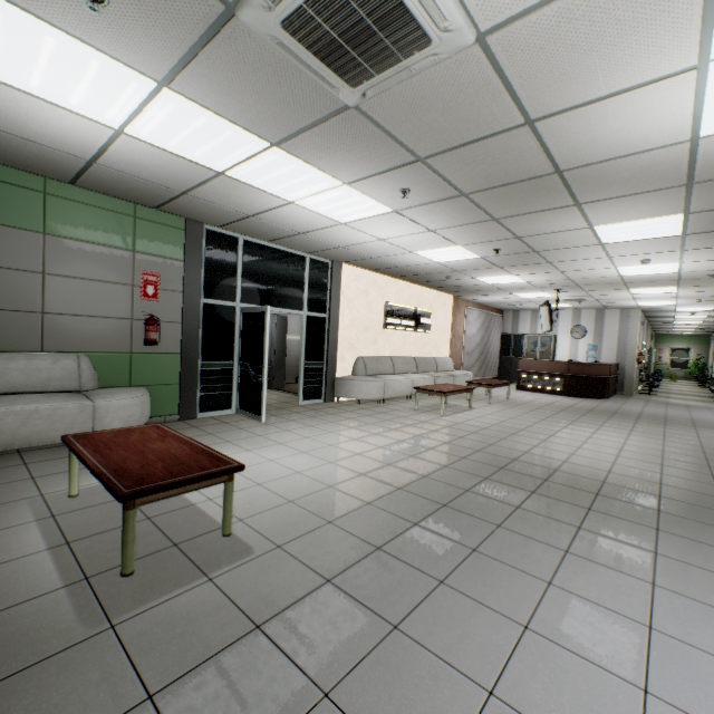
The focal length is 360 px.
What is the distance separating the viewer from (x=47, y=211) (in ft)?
14.8

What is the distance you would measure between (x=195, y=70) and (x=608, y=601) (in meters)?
4.37

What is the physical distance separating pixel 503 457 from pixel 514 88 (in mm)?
4128

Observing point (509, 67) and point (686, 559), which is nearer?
point (509, 67)

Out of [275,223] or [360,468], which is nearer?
[360,468]

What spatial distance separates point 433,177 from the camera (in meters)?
3.88

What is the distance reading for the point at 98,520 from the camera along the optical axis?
273 cm

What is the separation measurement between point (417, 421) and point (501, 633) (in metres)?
5.06

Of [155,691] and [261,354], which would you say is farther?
[261,354]

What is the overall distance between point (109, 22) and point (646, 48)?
3184 millimetres

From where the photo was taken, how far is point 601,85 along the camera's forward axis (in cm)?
241

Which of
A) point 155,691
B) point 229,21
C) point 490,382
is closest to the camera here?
point 155,691

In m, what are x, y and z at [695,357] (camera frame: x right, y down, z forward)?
(24.14, 0.04, 25.45)

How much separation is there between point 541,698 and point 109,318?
594 centimetres

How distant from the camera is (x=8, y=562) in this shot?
219cm

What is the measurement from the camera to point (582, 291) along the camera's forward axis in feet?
34.2

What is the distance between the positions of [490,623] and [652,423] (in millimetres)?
8553

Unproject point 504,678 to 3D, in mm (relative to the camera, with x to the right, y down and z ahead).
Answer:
(665, 1447, 1605)

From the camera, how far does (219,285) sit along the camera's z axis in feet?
20.7

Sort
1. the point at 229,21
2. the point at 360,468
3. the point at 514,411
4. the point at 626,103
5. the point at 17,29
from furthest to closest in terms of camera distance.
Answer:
the point at 514,411, the point at 360,468, the point at 626,103, the point at 17,29, the point at 229,21

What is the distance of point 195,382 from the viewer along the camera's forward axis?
6.05 meters

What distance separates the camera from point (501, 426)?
683 cm

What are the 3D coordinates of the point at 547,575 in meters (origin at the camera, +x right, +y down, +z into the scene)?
(1.26, 1.45, 2.37)
